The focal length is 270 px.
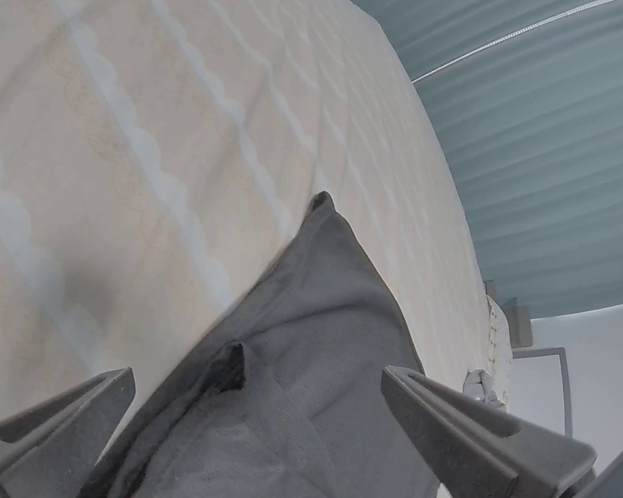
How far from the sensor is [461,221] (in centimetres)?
100.9

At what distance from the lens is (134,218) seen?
0.114 m

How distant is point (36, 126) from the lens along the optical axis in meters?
0.077

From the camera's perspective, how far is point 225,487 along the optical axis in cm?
11.8

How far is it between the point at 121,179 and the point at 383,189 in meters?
0.337

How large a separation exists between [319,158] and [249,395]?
8.50 inches

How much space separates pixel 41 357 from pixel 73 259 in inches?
1.74

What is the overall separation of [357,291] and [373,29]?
97.8 centimetres

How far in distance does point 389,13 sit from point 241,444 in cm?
175.9

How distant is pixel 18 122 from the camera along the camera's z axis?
2.72 inches

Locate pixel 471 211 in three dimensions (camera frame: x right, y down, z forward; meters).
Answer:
(0.966, -0.217, 1.543)

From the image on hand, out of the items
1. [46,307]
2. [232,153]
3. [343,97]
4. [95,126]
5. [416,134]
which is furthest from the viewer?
[416,134]

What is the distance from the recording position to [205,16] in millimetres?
181

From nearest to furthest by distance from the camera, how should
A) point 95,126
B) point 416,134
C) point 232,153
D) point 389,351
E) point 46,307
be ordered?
point 46,307
point 95,126
point 232,153
point 389,351
point 416,134

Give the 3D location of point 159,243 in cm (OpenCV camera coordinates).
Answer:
(-7.6, -0.3, 12.2)

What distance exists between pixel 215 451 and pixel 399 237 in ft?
1.145

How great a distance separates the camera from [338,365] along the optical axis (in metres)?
0.211

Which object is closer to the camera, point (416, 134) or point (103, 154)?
point (103, 154)

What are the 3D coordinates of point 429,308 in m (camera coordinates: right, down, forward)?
(0.204, 0.100, 0.456)

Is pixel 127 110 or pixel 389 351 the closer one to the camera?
pixel 127 110

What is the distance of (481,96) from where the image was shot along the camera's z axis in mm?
1196

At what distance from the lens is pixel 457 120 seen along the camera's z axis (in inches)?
51.73

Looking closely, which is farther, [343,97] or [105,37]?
[343,97]
